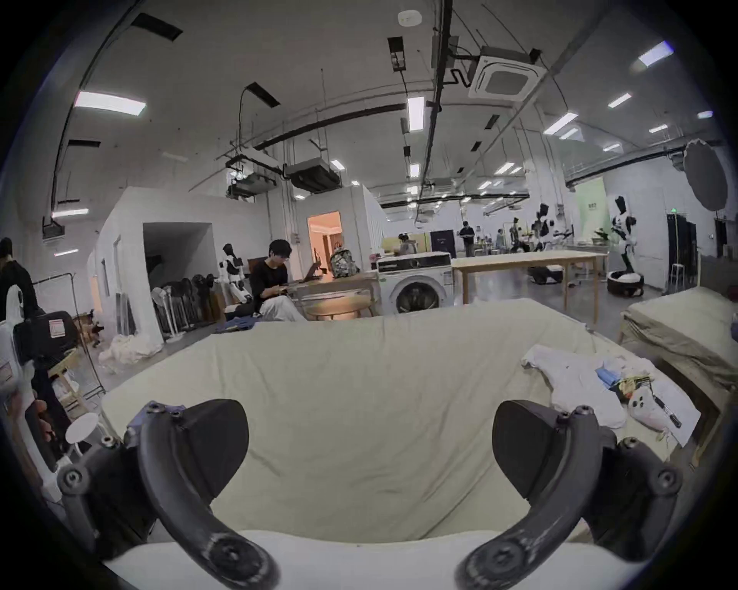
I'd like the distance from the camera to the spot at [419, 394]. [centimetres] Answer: The spot at [419, 394] is at a depth of 51 centimetres.
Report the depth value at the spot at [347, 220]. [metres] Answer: The spot at [347, 220] is at a depth of 6.48 metres.
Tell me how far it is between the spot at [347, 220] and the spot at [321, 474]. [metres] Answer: Measured point to point, the spot at [347, 220] and the spot at [321, 474] are 6.74 metres apart.
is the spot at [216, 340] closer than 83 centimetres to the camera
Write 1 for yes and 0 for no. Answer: 0
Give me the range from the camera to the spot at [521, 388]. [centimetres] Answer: The spot at [521, 388] sits 42 centimetres from the camera.
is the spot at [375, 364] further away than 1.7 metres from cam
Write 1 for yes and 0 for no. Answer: 0
